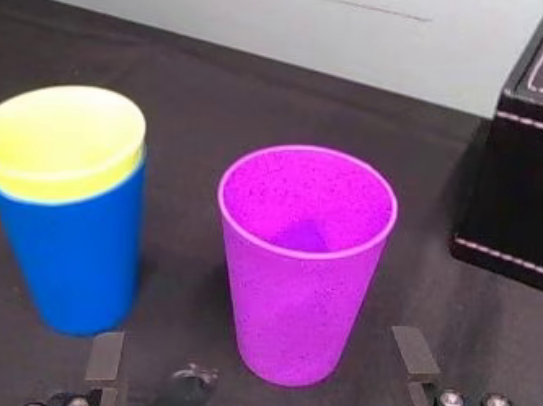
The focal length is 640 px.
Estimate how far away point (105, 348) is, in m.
0.17
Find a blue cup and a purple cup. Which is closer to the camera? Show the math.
Blue cup: at (74, 248), depth ≈ 23.9 cm
Purple cup: at (310, 216), depth ≈ 27.0 cm
Compare the depths: 23.9 < 27.0
Closer to the camera: blue cup
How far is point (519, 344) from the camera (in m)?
0.28
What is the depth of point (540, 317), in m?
0.29
